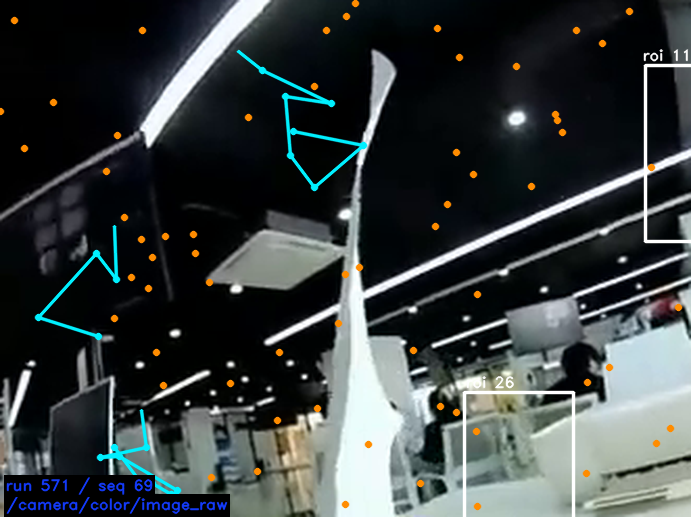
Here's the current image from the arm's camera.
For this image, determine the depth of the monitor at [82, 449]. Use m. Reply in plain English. The range from the camera to the monitor at [82, 449] is 0.68m.
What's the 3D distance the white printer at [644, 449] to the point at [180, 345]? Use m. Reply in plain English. As the crow flies, the white printer at [644, 449] to the point at [180, 345] is 5.12m.
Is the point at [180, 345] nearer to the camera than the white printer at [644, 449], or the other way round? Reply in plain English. From the camera's viewpoint, the closer of the white printer at [644, 449] and the point at [180, 345] is the white printer at [644, 449].
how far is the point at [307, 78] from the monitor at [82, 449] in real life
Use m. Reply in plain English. The distance of the monitor at [82, 449] from the point at [307, 78] is about 2.28m.
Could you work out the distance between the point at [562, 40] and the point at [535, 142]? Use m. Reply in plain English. Taking depth into account, the point at [562, 40] and the point at [535, 142] are 1.07m apart.
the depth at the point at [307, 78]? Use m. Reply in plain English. The point at [307, 78] is at a depth of 2.44m.
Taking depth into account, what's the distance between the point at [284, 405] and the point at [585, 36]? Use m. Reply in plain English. The estimated distance from the point at [585, 36] to the point at [284, 405] is 4.39m.
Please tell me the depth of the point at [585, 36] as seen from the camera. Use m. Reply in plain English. In this image, the depth of the point at [585, 36] is roughly 2.26m.
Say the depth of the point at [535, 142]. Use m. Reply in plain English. The point at [535, 142] sits 3.25m from the camera.
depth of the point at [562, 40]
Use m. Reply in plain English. The distance from the camera to the point at [562, 40] is 2.30m.
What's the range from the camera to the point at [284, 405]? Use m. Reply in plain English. The camera's distance to the point at [284, 405] comes out to 4.54m.
